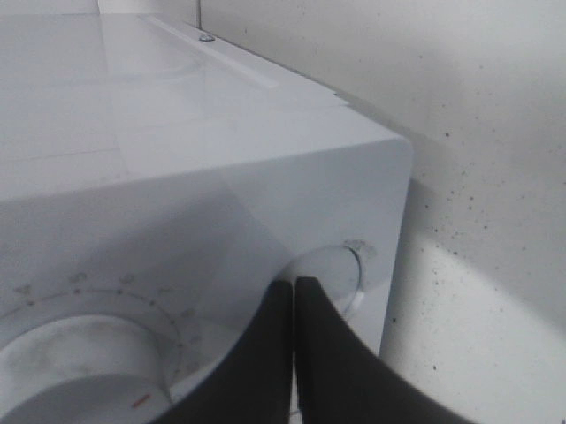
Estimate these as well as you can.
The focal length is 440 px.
Input: The point at (369, 59) vs the point at (278, 215): is the first one farther from the camera?
Output: yes
Input: Give the depth of the point at (300, 389) relative to the camera. Measure in m. Use a full sentence.
Output: In camera coordinates, the point at (300, 389) has a depth of 0.084 m.
Input: Of the point at (545, 283) and the point at (100, 327), which one is farther from the camera? Use a full sentence.
Output: Of the point at (100, 327) and the point at (545, 283), the one with the larger depth is the point at (545, 283).
Input: How far is the point at (478, 173) from the point at (369, 59) (m)? Use a full sentence.
Output: A string stretched from the point at (478, 173) to the point at (369, 59) would measure 0.063 m.
Input: distance camera the point at (562, 306)
Measure in m. Use a full sentence.
Output: Along the camera's viewing axis, the point at (562, 306) is 0.108 m out.
